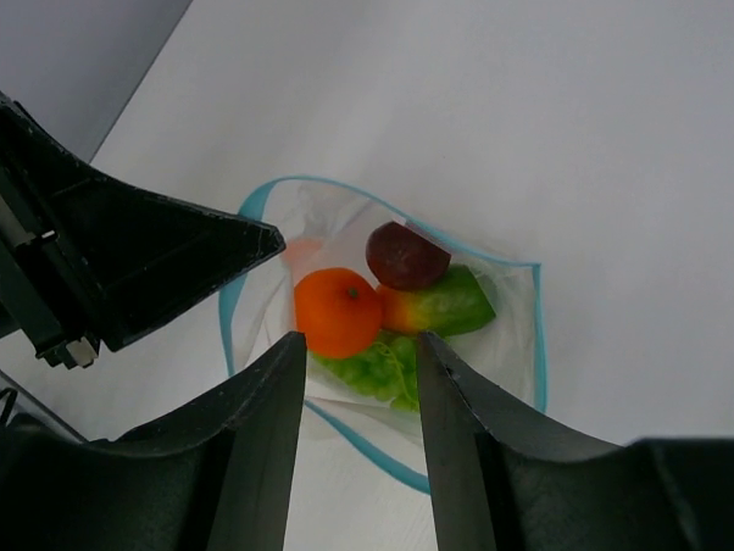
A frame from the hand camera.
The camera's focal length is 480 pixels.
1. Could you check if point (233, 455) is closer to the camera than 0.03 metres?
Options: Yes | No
No
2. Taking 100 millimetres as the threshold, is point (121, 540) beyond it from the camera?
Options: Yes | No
No
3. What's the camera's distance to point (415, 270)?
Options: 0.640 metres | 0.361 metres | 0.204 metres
0.361 metres
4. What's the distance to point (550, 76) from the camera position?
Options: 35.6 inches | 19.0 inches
19.0 inches
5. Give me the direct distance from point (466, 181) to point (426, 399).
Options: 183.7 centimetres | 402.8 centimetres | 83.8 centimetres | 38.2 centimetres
38.2 centimetres
